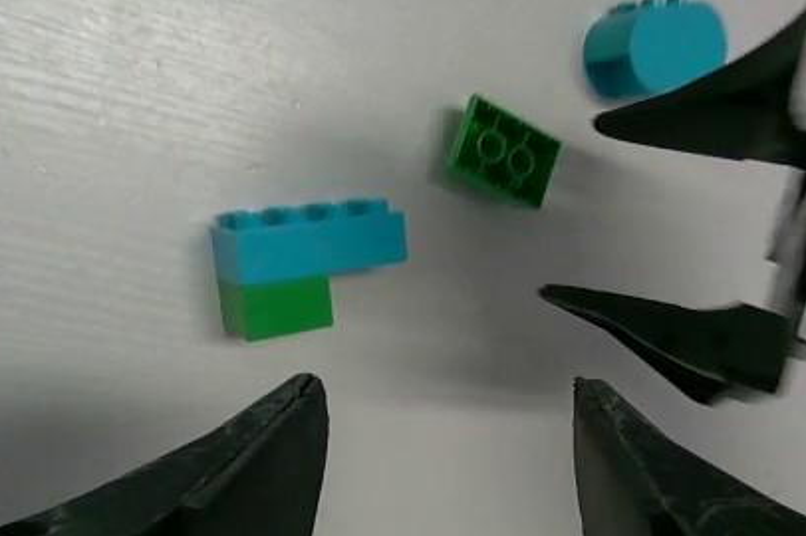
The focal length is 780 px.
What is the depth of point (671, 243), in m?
0.41
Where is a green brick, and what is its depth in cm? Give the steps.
Pixel: (267, 310)
Edge pixels: (224, 311), (331, 306)
Size in pixels = √((331 - 224)² + (311 - 306)²) = 107 px
Real size ≈ 3.8 cm
Depth = focal length × real size / size in pixels = 780 × 3.8 / 107 = 27.7 cm
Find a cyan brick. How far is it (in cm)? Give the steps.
Pixel: (272, 245)
Edge pixels: (213, 251), (406, 230)
Size in pixels = √((406 - 213)² + (251 - 230)²) = 194 px
Real size ≈ 6.9 cm
Depth = focal length × real size / size in pixels = 780 × 6.9 / 194 = 27.7 cm
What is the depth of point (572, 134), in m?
0.37
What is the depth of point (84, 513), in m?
0.08
